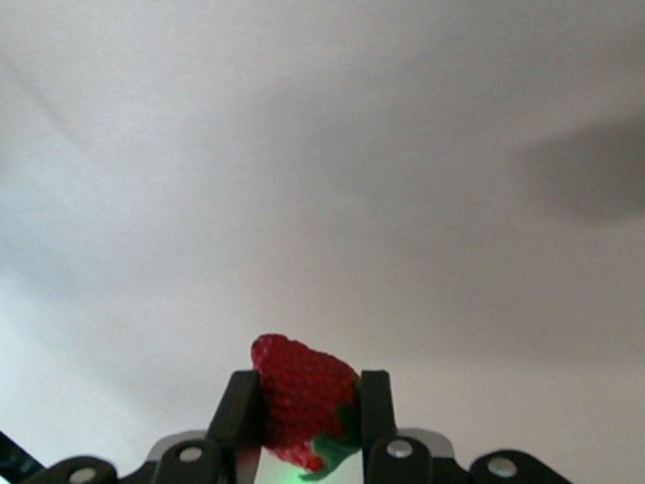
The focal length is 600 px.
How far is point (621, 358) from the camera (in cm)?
25.3
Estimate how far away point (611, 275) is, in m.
0.227
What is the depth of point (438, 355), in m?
0.311
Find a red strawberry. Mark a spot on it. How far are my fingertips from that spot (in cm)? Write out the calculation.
Where the fingertips would meet: pixel (310, 401), depth ≈ 16.4 cm
Red strawberry: pixel (309, 386), depth ≈ 15.1 cm
Forward = object depth - fingertip depth = 15.1 - 16.4 = -1.3 cm
Right of the fingertips ≈ 0.1 cm
Down from the fingertips ≈ -0.8 cm
Straight-line distance = √(forward² + right² + down²) = √((-1.3)² + 0.1² + (-0.8)²) = 1.5 cm
